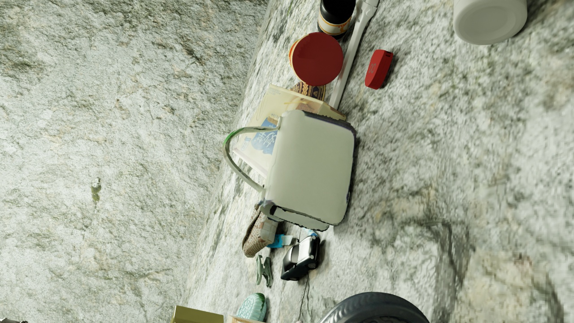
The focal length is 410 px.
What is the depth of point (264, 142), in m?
0.697
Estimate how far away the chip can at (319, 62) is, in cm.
77.3
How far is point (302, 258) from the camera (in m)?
0.589
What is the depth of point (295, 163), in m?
0.523
